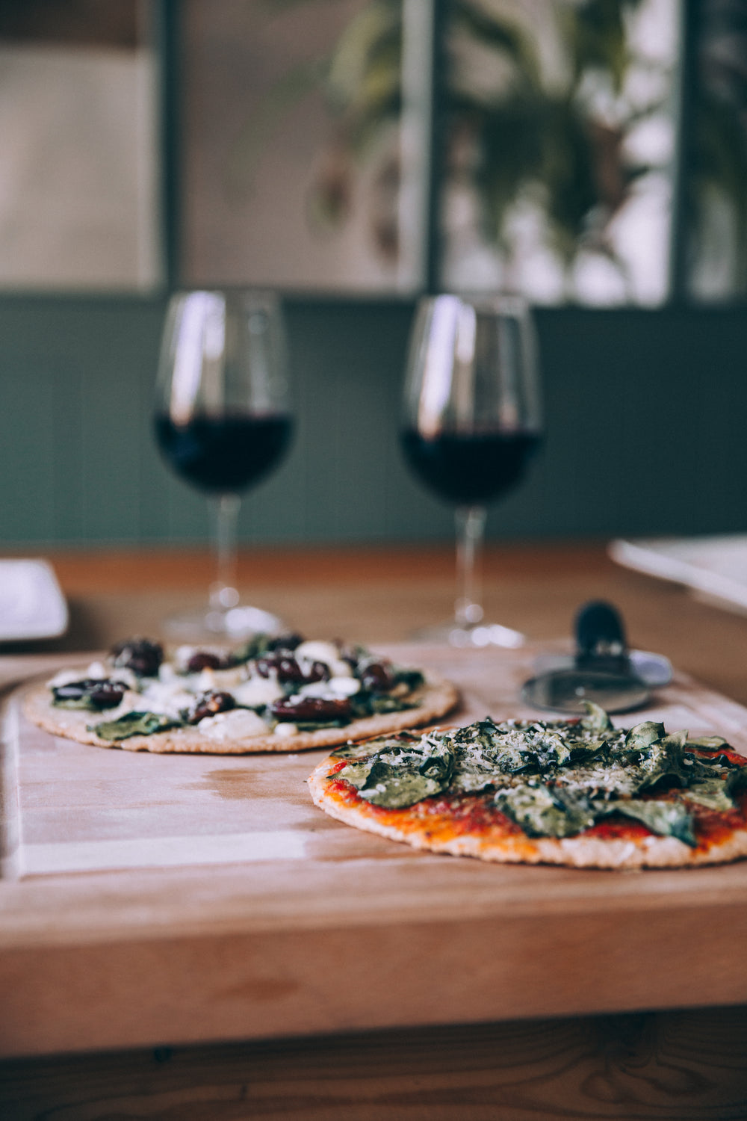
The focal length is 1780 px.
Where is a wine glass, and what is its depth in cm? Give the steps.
Position in the image: (473, 430)
Edges: (469, 645), (473, 298)
Size in the image = sqrt((473 - 469)^2 + (645 - 298)^2) = 347 px
Real size ≈ 21.6 cm
Distance = focal length * real size / size in the image = 1780 * 21.6 / 347 = 110.8 cm
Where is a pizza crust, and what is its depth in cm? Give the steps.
Position in the image: (252, 744)
Edges: (27, 717), (457, 701)
Size in the image = sqrt((457 - 27)^2 + (717 - 701)^2) = 430 px
Real size ≈ 21.1 cm
Distance = focal length * real size / size in the image = 1780 * 21.1 / 430 = 87.3 cm
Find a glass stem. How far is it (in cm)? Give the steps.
Position in the image: (469, 564)
Edges: (467, 625), (470, 506)
Size in the image = sqrt((470 - 467)^2 + (625 - 506)^2) = 119 px
Real size ≈ 8.1 cm
Distance = focal length * real size / size in the image = 1780 * 8.1 / 119 = 121.2 cm
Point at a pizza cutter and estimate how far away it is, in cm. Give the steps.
Position in the image: (597, 668)
Edges: (522, 687), (662, 655)
Size in the image = sqrt((662 - 522)^2 + (687 - 655)^2) = 144 px
Real size ≈ 7.8 cm
Distance = focal length * real size / size in the image = 1780 * 7.8 / 144 = 96.4 cm
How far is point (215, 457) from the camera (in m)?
1.18
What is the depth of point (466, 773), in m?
0.79
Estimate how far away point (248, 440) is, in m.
1.17
